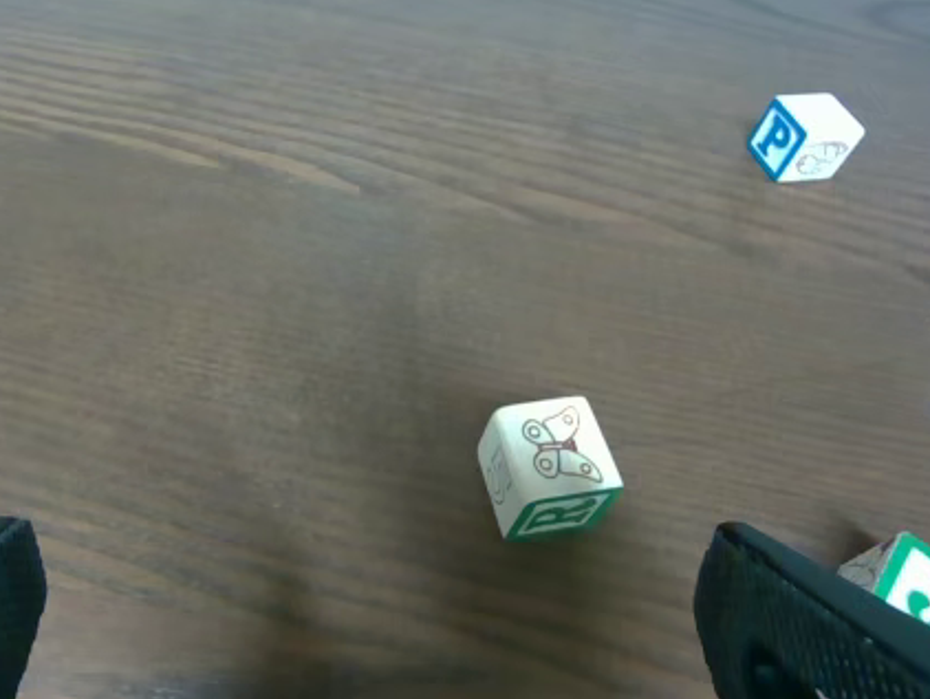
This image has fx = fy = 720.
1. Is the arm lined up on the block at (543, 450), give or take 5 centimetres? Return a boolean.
false
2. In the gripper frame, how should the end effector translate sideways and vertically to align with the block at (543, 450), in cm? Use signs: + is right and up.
5.2, -5.5
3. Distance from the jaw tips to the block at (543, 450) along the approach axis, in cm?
9.4
